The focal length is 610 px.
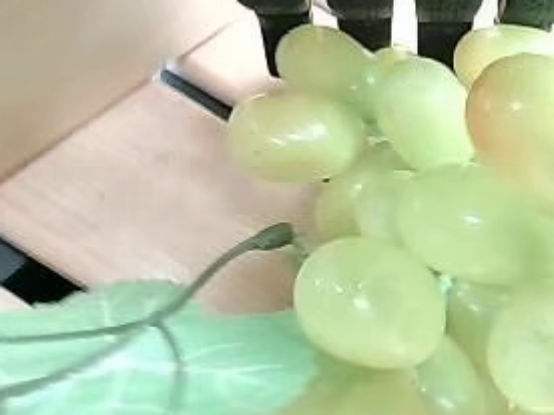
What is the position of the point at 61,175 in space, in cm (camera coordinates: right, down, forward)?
(-6.1, -1.0, 19.3)

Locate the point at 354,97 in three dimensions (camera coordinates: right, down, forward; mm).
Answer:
(16, -22, 121)

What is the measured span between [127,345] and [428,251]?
0.09m

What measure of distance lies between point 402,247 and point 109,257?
0.10 m

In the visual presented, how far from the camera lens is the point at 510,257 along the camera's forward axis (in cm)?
9.9

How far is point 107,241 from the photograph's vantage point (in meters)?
0.18

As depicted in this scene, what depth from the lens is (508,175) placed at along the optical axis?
0.338ft

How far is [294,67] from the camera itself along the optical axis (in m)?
0.12

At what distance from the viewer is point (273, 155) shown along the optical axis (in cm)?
12.3

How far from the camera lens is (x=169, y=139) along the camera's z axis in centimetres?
19.8

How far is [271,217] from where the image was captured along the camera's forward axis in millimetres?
175

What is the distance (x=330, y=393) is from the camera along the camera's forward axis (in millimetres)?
110

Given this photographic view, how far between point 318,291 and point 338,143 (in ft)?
0.11
